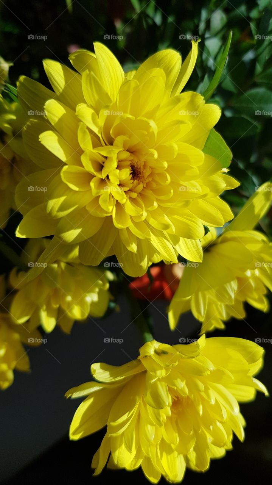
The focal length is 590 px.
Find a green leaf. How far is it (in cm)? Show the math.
Position in the image: (218, 69)
Endpoints: (206, 100), (232, 32)
Apparent size = √((232 - 206)² + (100 - 32)²) = 73 px
True size ≈ 2.2 cm
Depth = focal length × true size / apparent size = 590 × 2.2 / 73 = 17.8 cm
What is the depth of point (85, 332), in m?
0.272
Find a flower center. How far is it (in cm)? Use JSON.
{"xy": [140, 171], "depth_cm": 18.3}
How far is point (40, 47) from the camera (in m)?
0.228
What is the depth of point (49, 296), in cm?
21.4
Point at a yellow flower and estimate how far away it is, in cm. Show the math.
Position in the image: (122, 160)
Endpoints: (72, 53), (171, 261)
Apparent size = √((171 - 72)² + (261 - 53)²) = 230 px
True size ≈ 6.8 cm
Depth = focal length × true size / apparent size = 590 × 6.8 / 230 = 17.4 cm
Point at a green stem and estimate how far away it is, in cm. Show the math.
Position in the image: (139, 317)
Endpoints: (126, 287), (149, 341)
Apparent size = √((149 - 126)² + (341 - 287)²) = 59 px
True size ≈ 2.2 cm
Depth = focal length × true size / apparent size = 590 × 2.2 / 59 = 22.0 cm
